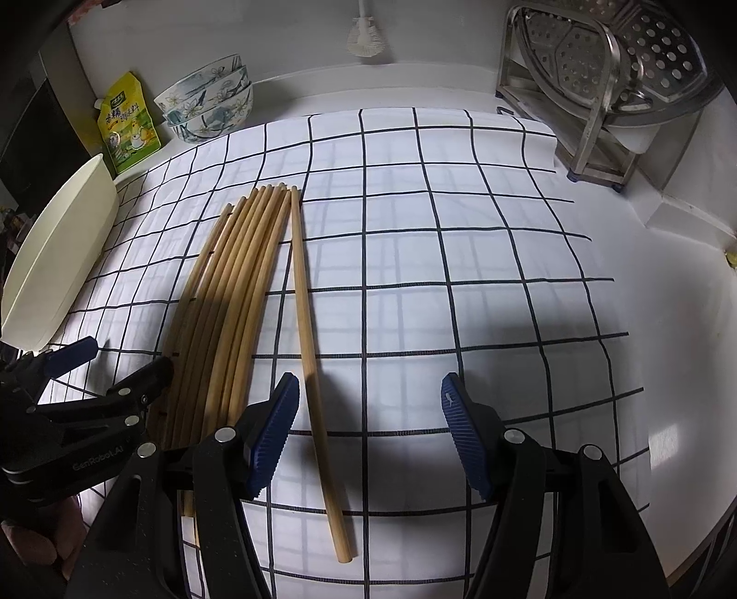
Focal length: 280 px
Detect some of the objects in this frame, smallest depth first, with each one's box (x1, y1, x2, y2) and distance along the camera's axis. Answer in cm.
- wooden stick: [181, 490, 196, 518]; 10.0 cm
- wooden stick: [291, 187, 352, 563]; 10.1 cm
- wooden stick: [147, 203, 233, 443]; 12.4 cm
- wooden stick: [220, 193, 291, 426]; 13.7 cm
- wooden stick: [173, 186, 273, 447]; 14.7 cm
- checkered tablecloth: [44, 108, 649, 599]; 16.4 cm
- wooden stick: [189, 184, 286, 443]; 16.5 cm
- patterned ceramic bowl: [171, 84, 253, 144]; 22.9 cm

